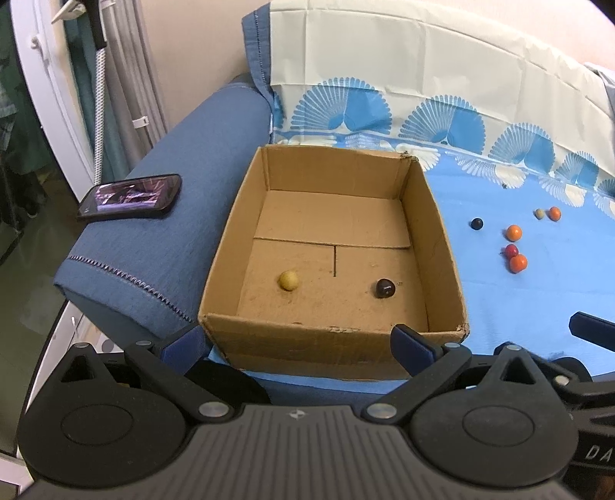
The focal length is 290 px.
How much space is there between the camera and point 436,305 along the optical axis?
1.110 feet

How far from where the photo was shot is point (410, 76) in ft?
1.934

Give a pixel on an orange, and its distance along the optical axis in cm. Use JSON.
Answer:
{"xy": [514, 232], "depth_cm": 47.6}

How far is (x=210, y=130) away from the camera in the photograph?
1.598ft

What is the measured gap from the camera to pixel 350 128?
0.709 m

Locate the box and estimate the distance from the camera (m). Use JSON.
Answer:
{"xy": [338, 346], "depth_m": 0.278}

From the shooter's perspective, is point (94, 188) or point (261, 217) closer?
point (94, 188)

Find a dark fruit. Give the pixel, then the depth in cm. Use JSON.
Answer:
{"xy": [385, 289], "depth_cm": 38.1}

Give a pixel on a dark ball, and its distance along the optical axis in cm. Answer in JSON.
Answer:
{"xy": [477, 224], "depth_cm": 50.6}

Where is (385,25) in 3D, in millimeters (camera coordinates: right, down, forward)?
(213, -578, 514)

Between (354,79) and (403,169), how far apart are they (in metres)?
0.333

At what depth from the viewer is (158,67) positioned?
0.790 meters

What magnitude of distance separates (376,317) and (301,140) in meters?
0.553

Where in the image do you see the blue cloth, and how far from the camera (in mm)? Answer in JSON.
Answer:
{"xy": [519, 304], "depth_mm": 393}

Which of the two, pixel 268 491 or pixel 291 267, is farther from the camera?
pixel 291 267

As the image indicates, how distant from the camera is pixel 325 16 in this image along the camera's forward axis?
524 mm

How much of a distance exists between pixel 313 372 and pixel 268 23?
781 millimetres

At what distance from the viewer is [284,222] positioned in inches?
19.46

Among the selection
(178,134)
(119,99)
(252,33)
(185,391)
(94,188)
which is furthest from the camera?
(119,99)

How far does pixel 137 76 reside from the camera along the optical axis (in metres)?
0.701

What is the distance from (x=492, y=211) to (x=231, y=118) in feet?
2.016

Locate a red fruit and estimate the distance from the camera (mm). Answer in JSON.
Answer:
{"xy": [511, 251], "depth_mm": 448}

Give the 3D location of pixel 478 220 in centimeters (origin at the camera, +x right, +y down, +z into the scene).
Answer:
(36.8, -7.6, 50.2)
